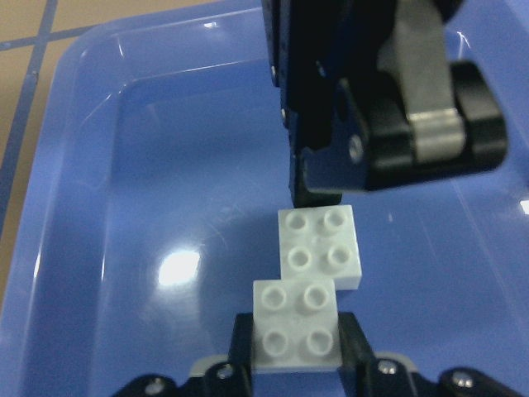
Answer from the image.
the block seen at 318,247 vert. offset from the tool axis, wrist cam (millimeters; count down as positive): -38
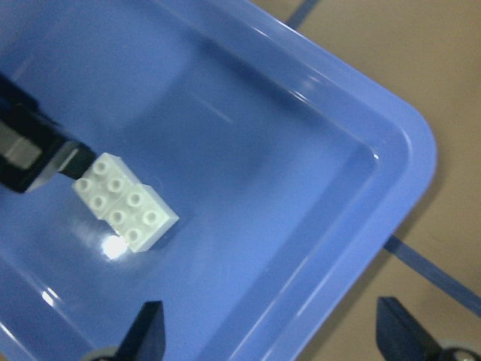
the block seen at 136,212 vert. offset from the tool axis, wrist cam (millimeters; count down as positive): -30
